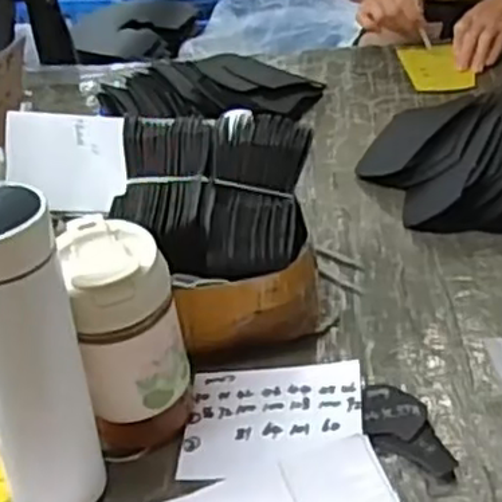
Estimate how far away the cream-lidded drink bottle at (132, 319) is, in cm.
56.8
